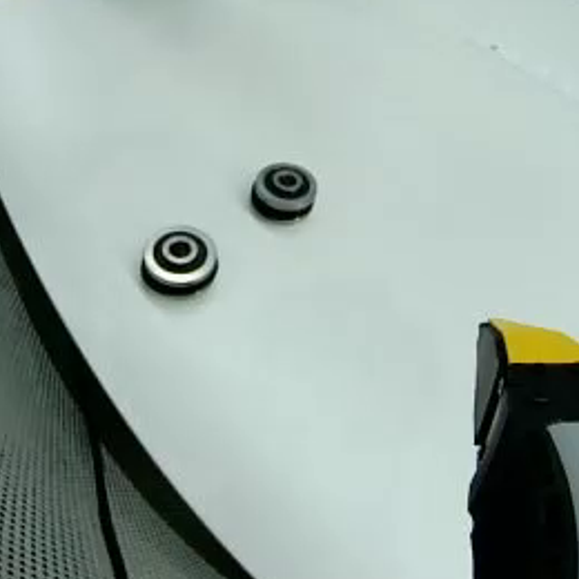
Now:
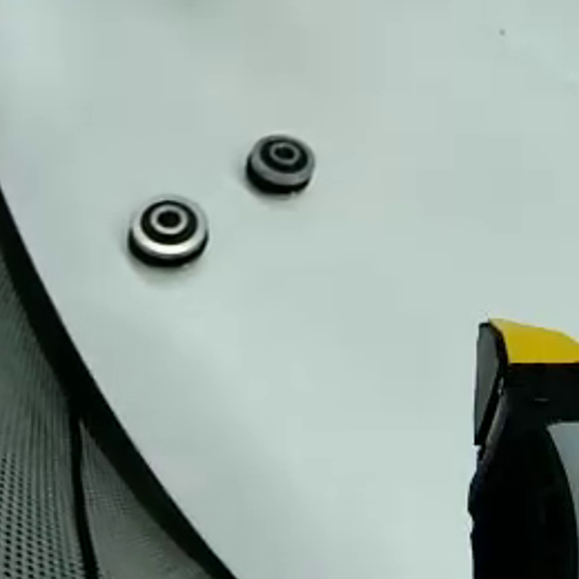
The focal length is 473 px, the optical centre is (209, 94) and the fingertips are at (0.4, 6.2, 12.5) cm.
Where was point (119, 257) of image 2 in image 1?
[132, 286]
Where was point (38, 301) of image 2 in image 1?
[56, 333]
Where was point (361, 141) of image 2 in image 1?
[360, 163]
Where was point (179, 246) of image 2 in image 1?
[190, 274]
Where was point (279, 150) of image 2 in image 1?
[282, 177]
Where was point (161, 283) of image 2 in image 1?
[174, 311]
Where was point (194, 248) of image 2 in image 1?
[205, 276]
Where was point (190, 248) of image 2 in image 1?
[201, 276]
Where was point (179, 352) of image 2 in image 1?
[195, 377]
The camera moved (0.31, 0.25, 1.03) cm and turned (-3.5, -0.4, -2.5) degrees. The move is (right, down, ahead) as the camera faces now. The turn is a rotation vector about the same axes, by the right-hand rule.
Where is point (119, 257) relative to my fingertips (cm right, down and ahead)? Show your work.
In image 1: (132, 286)
Lens distortion: too large to triangulate
Depth ≈ 25.1 cm
Right of the camera ≈ -5.0 cm
Down from the camera ≈ 9.2 cm
From the fingertips = (right, down, depth) - fingertips = (-5.0, 9.2, 25.1) - (0.4, 6.2, 12.5) = (-5.4, 3.0, 12.6) cm
Between the fingers? no
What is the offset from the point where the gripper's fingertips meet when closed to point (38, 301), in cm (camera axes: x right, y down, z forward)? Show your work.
In image 1: (56, 333)
Lens distortion: too large to triangulate
Depth ≈ 23.6 cm
Right of the camera ≈ -9.6 cm
Down from the camera ≈ 11.7 cm
From the fingertips = (right, down, depth) - fingertips = (-9.6, 11.7, 23.6) - (0.4, 6.2, 12.5) = (-10.0, 5.5, 11.1) cm
Between the fingers? no
